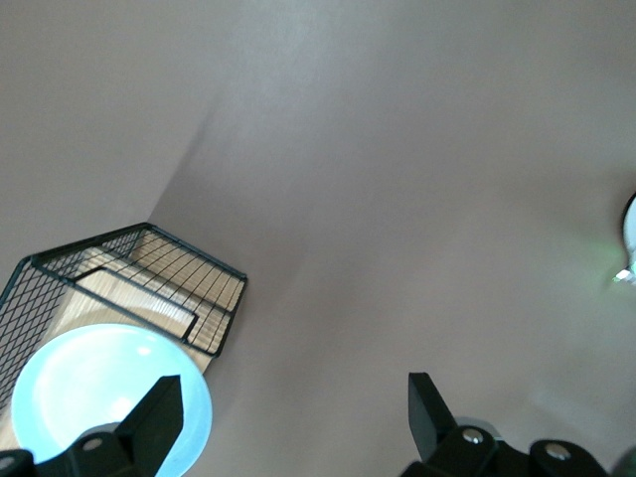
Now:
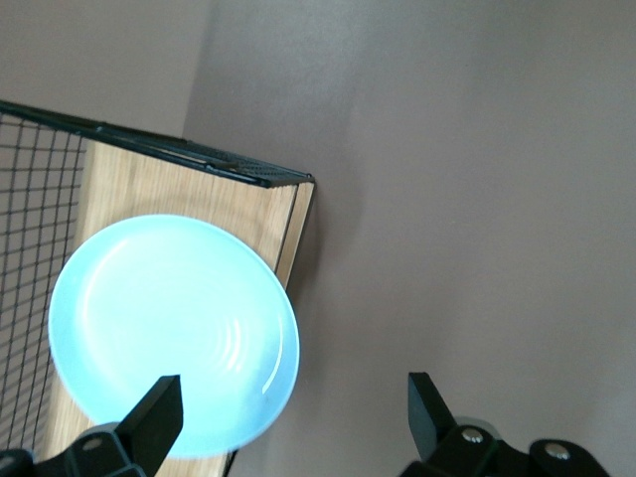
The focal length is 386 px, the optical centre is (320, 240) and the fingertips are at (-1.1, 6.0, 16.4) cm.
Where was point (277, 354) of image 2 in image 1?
[191, 429]
